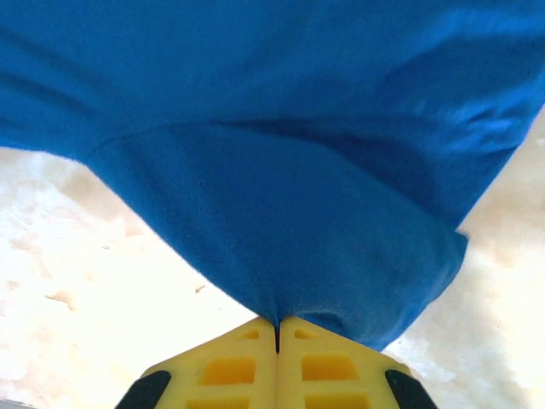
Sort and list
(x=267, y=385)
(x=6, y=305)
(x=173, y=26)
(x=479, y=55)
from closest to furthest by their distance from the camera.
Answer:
1. (x=267, y=385)
2. (x=479, y=55)
3. (x=173, y=26)
4. (x=6, y=305)

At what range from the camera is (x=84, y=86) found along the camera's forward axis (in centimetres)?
20.9

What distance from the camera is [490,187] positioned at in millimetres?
174

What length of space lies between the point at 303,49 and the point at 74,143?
0.155 meters

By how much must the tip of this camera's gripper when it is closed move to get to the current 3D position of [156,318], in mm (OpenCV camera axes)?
(-76, 36, 123)

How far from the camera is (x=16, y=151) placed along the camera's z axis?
0.236 metres

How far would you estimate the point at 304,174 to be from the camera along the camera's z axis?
18.5 cm

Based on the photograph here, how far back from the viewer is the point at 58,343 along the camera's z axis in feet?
0.768

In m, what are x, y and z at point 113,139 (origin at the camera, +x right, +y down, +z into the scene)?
(-0.101, -0.044, 0.211)

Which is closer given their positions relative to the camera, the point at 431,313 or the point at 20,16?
the point at 431,313

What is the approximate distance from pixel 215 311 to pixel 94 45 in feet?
0.593

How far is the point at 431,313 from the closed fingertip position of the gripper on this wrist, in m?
0.126

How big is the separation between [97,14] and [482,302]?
276 millimetres

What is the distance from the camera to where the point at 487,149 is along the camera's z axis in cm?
17.3

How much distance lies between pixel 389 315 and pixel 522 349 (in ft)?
0.236

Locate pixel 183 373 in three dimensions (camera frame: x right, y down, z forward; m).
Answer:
(-0.017, 0.031, 0.063)

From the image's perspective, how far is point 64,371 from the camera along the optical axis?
9.21 inches

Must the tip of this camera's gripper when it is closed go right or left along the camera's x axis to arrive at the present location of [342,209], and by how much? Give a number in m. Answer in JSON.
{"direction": "right", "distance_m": 0.036}

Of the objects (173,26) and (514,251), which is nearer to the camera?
(514,251)

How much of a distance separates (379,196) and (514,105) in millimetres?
80

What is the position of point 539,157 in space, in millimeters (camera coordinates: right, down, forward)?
(136, -26, 168)

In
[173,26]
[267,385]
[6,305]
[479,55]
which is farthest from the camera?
[6,305]

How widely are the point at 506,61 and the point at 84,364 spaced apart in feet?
1.032

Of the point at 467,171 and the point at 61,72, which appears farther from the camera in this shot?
the point at 61,72

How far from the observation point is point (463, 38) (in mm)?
171

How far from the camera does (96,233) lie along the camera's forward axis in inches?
8.83

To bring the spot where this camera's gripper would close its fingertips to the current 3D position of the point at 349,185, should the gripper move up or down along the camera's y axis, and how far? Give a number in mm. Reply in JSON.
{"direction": "up", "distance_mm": 48}
